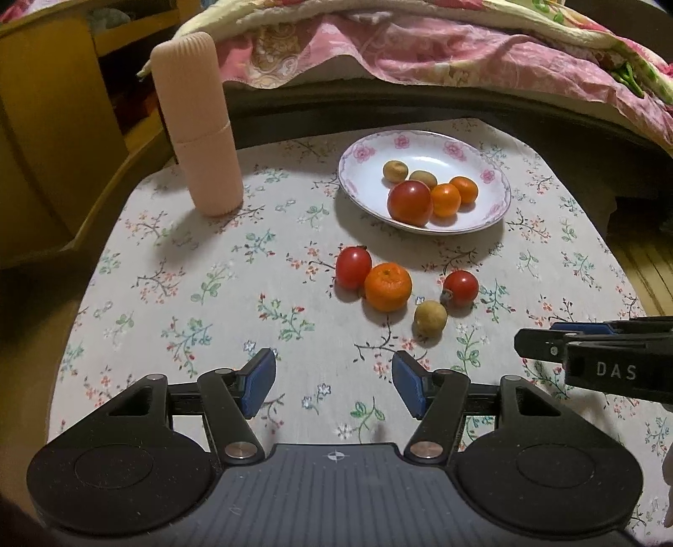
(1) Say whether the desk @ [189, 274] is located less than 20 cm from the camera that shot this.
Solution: No.
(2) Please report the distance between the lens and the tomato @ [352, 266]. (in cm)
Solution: About 23.5 cm.
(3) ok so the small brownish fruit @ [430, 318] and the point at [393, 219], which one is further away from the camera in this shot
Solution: That would be the point at [393, 219].
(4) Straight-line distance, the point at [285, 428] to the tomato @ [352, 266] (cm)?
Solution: It comes to 12.5 cm.
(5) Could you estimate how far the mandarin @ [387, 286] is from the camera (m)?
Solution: The mandarin @ [387, 286] sits about 0.221 m away.
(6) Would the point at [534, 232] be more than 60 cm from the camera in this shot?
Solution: No.
